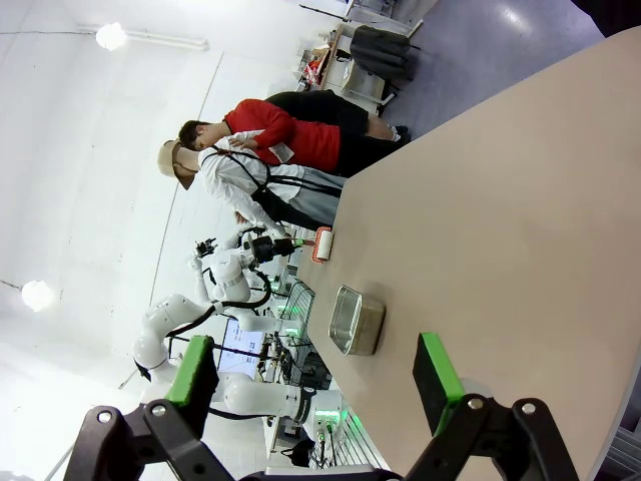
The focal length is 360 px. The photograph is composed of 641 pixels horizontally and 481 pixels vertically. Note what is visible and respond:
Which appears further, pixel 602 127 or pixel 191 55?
pixel 191 55

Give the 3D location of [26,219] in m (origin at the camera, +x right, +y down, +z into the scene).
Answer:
(-4.004, -0.348, 3.713)

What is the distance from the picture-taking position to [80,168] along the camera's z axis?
13.000ft

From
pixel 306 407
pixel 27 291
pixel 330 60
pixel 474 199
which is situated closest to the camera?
pixel 474 199

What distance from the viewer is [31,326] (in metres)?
3.770

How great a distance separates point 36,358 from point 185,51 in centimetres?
465.1

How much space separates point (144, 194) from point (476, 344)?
4.683 meters

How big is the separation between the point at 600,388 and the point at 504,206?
26.1cm

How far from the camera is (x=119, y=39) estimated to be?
3.421 meters

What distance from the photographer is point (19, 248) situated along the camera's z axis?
3.692 metres

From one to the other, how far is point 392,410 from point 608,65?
57.9 cm

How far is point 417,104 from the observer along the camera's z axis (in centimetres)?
312.8

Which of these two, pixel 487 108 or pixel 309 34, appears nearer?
pixel 487 108

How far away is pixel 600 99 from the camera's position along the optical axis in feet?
0.900

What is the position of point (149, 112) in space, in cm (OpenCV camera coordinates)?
(-231.3, -177.4, 423.2)

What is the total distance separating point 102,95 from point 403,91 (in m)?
3.895

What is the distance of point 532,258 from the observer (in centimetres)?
34.9

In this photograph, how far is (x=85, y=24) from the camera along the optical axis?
12.100 ft

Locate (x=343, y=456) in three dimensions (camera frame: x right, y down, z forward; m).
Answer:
(0.064, 0.673, 1.022)

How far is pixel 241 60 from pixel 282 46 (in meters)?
0.672

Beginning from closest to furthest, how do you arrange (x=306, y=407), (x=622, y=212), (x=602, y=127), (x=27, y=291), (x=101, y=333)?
(x=622, y=212) → (x=602, y=127) → (x=306, y=407) → (x=27, y=291) → (x=101, y=333)

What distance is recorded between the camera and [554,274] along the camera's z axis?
12.29 inches

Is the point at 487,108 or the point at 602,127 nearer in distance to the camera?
the point at 602,127
